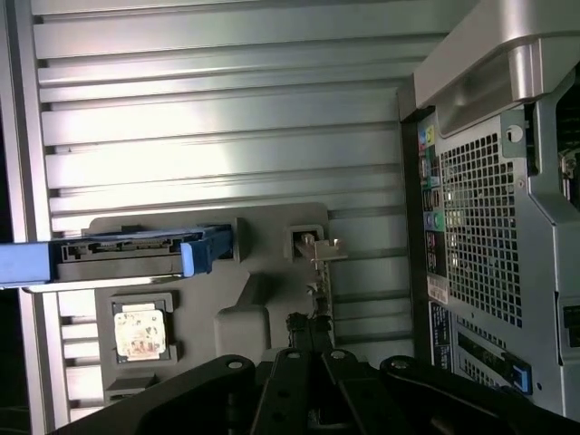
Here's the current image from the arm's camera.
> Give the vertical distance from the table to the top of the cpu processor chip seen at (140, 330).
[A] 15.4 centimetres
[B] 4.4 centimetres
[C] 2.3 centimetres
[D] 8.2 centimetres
[C] 2.3 centimetres
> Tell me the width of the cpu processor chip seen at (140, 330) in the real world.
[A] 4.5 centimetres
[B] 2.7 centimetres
[A] 4.5 centimetres
